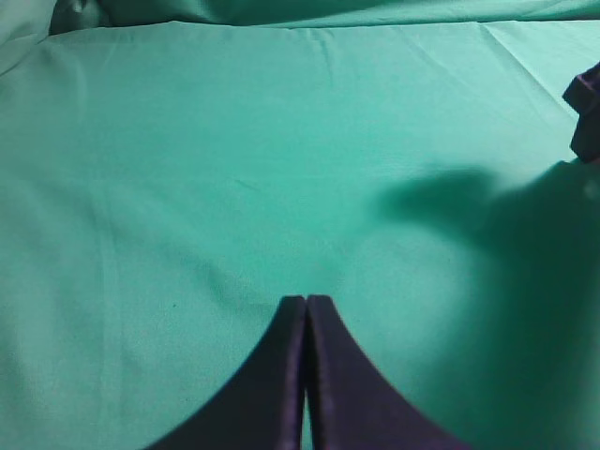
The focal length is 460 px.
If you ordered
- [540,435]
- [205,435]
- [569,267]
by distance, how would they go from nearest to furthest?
[205,435], [540,435], [569,267]

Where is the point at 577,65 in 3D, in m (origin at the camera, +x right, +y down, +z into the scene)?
(0.298, -0.156, 0.501)

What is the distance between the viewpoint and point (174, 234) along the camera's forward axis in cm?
32.4

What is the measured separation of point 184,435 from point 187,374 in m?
0.204

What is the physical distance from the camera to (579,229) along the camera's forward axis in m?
0.320

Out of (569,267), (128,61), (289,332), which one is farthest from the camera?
(128,61)

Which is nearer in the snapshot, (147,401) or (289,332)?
(289,332)

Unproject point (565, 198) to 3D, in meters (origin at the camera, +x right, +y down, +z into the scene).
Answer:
(0.195, -0.008, 0.342)

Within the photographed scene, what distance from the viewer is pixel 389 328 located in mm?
269

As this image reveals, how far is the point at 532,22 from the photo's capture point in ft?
1.896

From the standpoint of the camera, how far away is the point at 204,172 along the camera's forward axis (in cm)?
37.2

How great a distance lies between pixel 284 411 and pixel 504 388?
215 millimetres

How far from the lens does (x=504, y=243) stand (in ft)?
1.027

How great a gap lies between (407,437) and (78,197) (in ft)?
1.132

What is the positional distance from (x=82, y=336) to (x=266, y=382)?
9.11 inches

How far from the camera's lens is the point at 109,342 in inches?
10.54

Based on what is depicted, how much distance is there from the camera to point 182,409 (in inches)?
9.47

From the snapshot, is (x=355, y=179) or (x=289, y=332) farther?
(x=355, y=179)

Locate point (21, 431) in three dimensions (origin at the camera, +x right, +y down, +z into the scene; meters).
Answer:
(-0.141, 0.112, 0.234)

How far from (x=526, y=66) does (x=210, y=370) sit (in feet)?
1.473

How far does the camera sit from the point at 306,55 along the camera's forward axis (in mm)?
513

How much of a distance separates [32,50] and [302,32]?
307mm

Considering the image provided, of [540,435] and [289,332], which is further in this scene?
[540,435]
